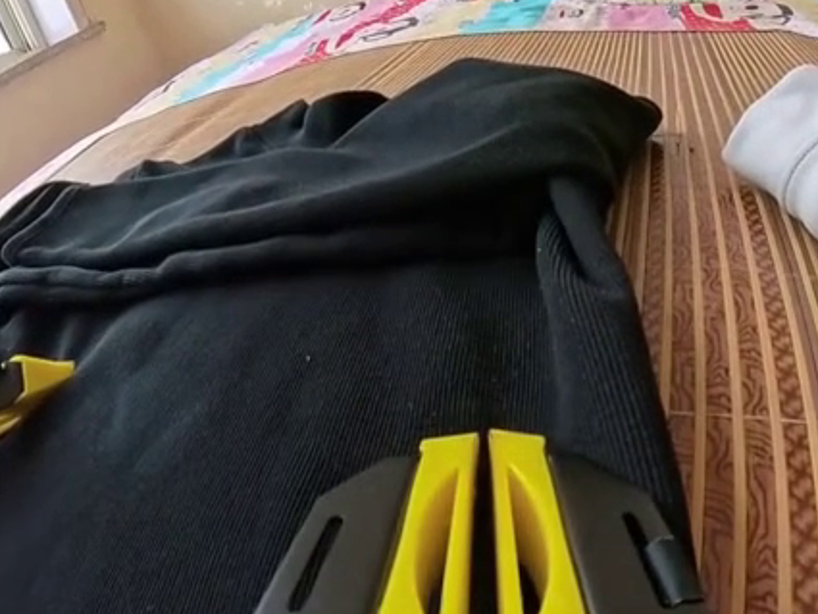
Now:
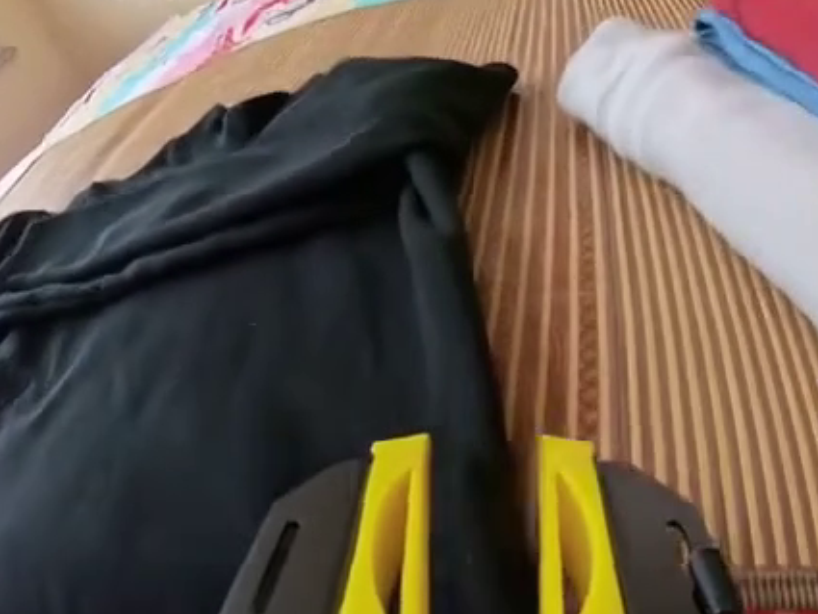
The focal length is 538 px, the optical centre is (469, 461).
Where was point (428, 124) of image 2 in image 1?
[579, 143]
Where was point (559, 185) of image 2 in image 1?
[732, 257]
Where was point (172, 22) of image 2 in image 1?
[266, 28]
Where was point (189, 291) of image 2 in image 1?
[227, 306]
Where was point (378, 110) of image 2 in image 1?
[512, 118]
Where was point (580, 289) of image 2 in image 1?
[783, 407]
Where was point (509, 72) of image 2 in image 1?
[654, 112]
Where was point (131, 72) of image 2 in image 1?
[217, 68]
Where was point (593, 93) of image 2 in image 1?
[781, 152]
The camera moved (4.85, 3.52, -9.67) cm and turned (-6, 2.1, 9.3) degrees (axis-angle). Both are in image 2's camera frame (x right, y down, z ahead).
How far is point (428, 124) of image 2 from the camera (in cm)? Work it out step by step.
Same point in image 1: (579, 143)
Lens distortion: too large to triangulate
Estimated depth ≈ 33.5 cm
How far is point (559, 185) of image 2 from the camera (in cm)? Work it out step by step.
Same point in image 1: (732, 257)
Lens distortion: too large to triangulate
Estimated depth ≈ 34.4 cm
